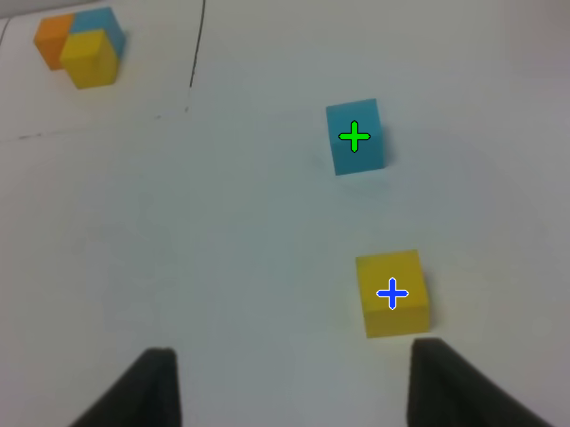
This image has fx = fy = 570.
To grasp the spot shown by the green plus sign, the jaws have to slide right.
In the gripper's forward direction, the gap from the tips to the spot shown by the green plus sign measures 12.8 in.
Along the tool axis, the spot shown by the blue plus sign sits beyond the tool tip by 8.4 in.
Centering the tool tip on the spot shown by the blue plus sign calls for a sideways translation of 3.0 in to the right.
